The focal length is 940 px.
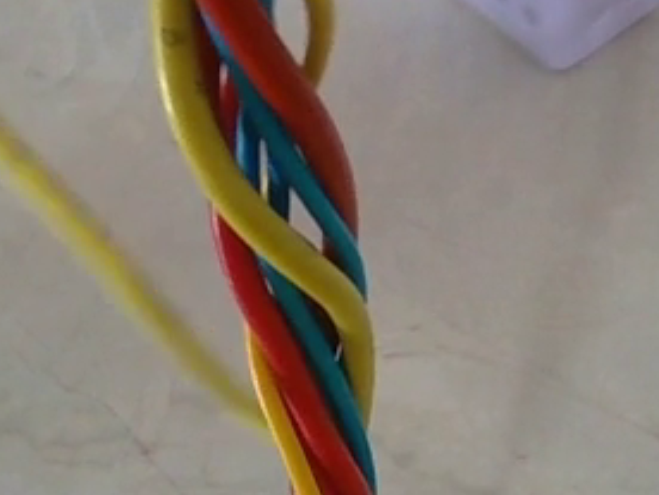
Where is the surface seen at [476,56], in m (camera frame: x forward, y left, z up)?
(0.335, -0.052, 0.068)

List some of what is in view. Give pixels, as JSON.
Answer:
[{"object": "cables", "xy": [254, 139]}]

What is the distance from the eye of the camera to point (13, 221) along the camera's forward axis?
331mm

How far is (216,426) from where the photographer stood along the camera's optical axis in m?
0.280

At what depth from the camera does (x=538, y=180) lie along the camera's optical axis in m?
0.305

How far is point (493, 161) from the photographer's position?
31.1cm

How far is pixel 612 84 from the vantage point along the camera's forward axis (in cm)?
31.9

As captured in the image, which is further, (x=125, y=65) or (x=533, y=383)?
(x=125, y=65)

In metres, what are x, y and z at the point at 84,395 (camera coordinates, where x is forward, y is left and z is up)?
(0.292, 0.076, -0.046)

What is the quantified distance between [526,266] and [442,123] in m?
0.062

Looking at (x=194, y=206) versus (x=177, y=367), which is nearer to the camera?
(x=177, y=367)

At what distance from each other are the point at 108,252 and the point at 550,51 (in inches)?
6.34

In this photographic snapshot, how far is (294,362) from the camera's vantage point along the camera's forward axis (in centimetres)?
8.1

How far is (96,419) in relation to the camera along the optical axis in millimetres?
287

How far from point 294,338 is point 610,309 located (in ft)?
0.706

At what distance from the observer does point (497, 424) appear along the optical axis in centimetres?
26.6

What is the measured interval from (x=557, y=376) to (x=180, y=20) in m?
0.222

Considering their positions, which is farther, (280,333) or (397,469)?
(397,469)
